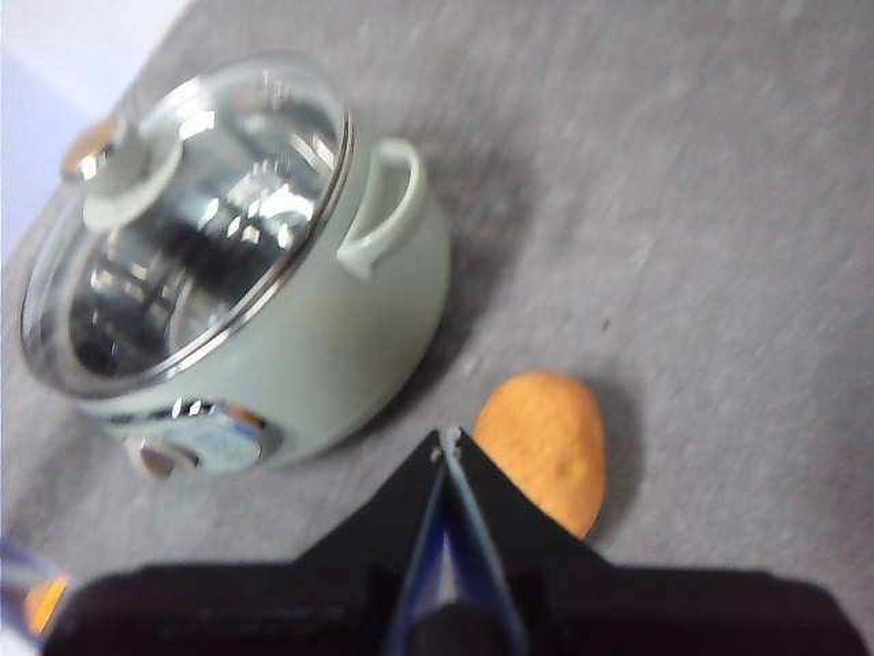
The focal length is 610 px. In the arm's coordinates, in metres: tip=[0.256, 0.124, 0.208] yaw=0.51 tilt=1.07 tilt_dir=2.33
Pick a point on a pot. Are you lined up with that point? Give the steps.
Pot: at (198, 215)
Spot straight below the gripper: (622, 626)
Gap right in the image: about -0.227 m
Gap up in the image: about 0.255 m
Image right, in the arm's axes = (cos(yaw), sin(yaw)) = (cos(0.51), sin(0.51)) = (0.873, 0.488)
Image up, in the arm's axes = (-sin(yaw), cos(yaw)) = (-0.488, 0.873)
Move = gap right * image right + gap up * image up = -0.227 * (0.873, 0.488) + 0.255 * (-0.488, 0.873) = (-0.323, 0.112) m
New position = tip + move = (0.256, 0.124) + (-0.323, 0.112) = (-0.067, 0.236) m
Length of the move = sqrt((-0.323)^2 + 0.112^2) = 0.342 m
Lined up (within 0.02 m)? 0.342 >= 0.02, so no
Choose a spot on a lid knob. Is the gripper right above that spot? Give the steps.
Lid knob: at (107, 156)
Spot straight below the gripper: (622, 626)
Gap right in the image: about -0.182 m
Gap up in the image: about 0.188 m
Image right, in the arm's axes = (cos(yaw), sin(yaw)) = (cos(0.51), sin(0.51)) = (0.873, 0.488)
Image up, in the arm's axes = (-sin(yaw), cos(yaw)) = (-0.488, 0.873)
Move = gap right * image right + gap up * image up = -0.182 * (0.873, 0.488) + 0.188 * (-0.488, 0.873) = (-0.251, 0.075) m
New position = tip + move = (0.256, 0.124) + (-0.251, 0.075) = (0.005, 0.199) m
Length of the move = sqrt((-0.251)^2 + 0.075^2) = 0.262 m
Lined up (within 0.02 m)? 0.262 >= 0.02, so no
